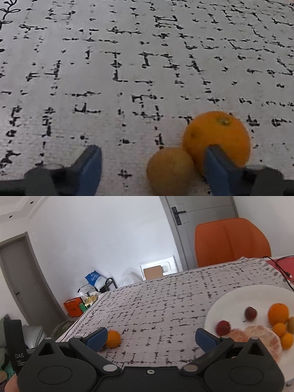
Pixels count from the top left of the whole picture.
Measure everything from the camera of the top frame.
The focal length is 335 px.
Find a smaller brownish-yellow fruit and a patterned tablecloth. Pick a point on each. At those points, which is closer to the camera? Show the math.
Smaller brownish-yellow fruit: at (170, 173), depth: about 15.8 cm
Patterned tablecloth: at (114, 52), depth: about 27.3 cm
Depths: 15.8 < 27.3
Closer to the camera: smaller brownish-yellow fruit
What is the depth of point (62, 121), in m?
0.194
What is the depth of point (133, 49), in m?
0.284
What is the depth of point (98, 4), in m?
0.355
